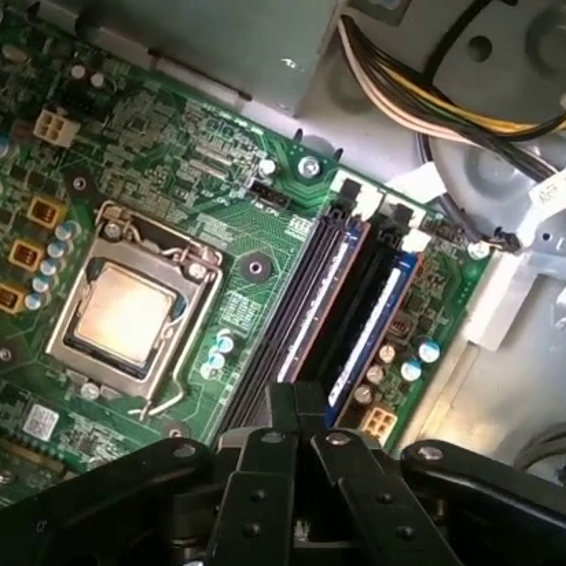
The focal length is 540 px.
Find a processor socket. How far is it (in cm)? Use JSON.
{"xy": [144, 289], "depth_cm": 20.7}
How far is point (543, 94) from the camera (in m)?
0.21
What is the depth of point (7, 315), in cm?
21.4
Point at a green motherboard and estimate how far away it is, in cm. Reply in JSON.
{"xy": [72, 186], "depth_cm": 20.9}
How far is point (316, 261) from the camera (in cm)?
20.4
